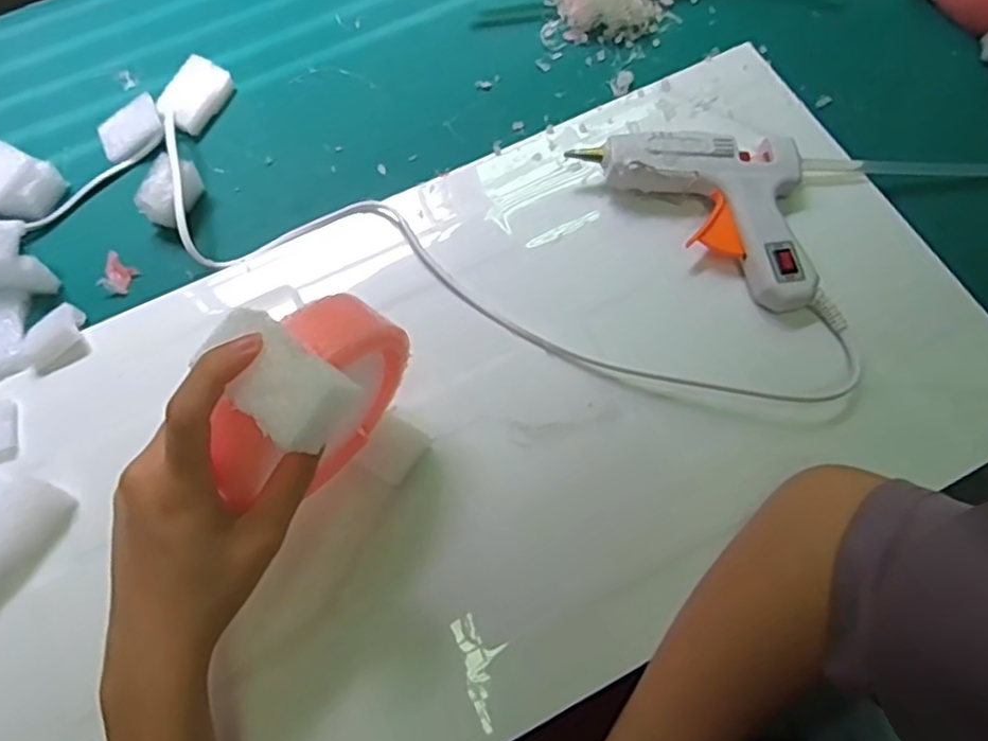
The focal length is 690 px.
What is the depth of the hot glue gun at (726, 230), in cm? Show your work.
Opposite edges: (608, 138), (815, 299)
Physical span ≈ 15.9 cm
Span in pixels = √((815 − 608)² + (299 − 138)²) = 262 px
Distance from the camera = focal length × physical span / span in pixels = 690 × 15.9 / 262 = 41.9 cm
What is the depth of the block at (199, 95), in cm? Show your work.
Opposite edges: (224, 69), (177, 129)
Physical span ≈ 5.3 cm
Span in pixels = √((224 − 177)² + (129 − 69)²) = 76 px
Distance from the camera = focal length × physical span / span in pixels = 690 × 5.3 / 76 = 48.1 cm
